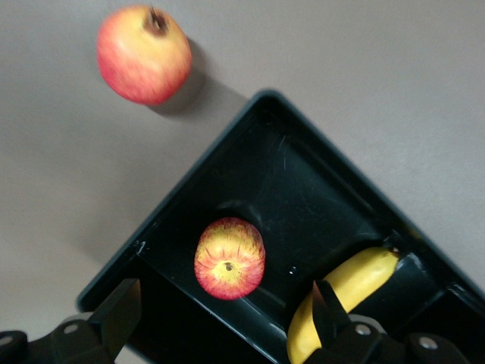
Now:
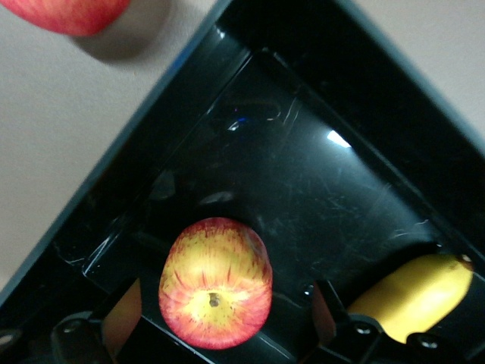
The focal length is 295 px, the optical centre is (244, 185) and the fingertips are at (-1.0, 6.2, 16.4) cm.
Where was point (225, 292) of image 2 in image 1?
[236, 262]
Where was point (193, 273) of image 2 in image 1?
[217, 249]
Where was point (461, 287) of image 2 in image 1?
[390, 267]
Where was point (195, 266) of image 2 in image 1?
[218, 245]
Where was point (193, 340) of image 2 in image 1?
[215, 292]
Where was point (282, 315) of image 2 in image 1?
[272, 287]
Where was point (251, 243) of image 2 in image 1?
[252, 234]
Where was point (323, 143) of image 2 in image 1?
[302, 170]
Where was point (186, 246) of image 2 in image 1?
[212, 234]
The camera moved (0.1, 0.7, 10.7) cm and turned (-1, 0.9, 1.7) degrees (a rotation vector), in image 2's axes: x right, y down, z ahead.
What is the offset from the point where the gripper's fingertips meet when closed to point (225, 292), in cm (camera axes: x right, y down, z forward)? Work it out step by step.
Match in image 1: (236, 262)
Lens distortion: small
With the camera's turn undone = (236, 262) rotated by (1, -0.9, -1.7) degrees = (234, 257)
Disparity in y = 257 − 292 = -35 px
Pixels from centre = 257 − 185 = 72 px
Depth = (focal length × move down − pixels from centre × move ahead) / disparity = (295 × 0.7 − 72 × 10.7) / (-35) = (206.5 − 770.4) / (-35) = -563.9 / (-35) = 16.1 cm
Right of the camera = (x − centre x) × depth / focal length = (225 − 244) × 16.1 / 295 = -1.0 cm
Down from the camera = (y − centre y) × depth / focal length = (292 − 185) × 16.1 / 295 = 5.8 cm
Offset = (right, down, depth) − fingertips = (-1.0, 5.8, 16.1) − (-1.0, 6.2, 16.4) = (0.0, -0.4, -0.3) cm
Between the fingers? yes
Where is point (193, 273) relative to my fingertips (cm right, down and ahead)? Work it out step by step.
Match in image 1: (217, 249)
Lens distortion: small
With the camera's turn undone = (217, 249) rotated by (1, -0.9, -1.7) degrees = (214, 245)
Disparity in y = 245 − 273 = -28 px
Pixels from centre = 245 − 185 = 60 px
Depth = (focal length × move down − pixels from centre × move ahead) / disparity = (295 × 0.7 − 60 × 10.7) / (-28) = (206.5 − 642) / (-28) = -435.5 / (-28) = 15.6 cm
Right of the camera = (x − centre x) × depth / focal length = (193 − 244) × 15.6 / 295 = -2.7 cm
Down from the camera = (y − centre y) × depth / focal length = (273 − 185) × 15.6 / 295 = 4.7 cm
Offset = (right, down, depth) − fingertips = (-2.7, 4.7, 15.6) − (-1.0, 6.2, 16.4) = (-1.7, -1.5, -0.8) cm
Between the fingers? maybe
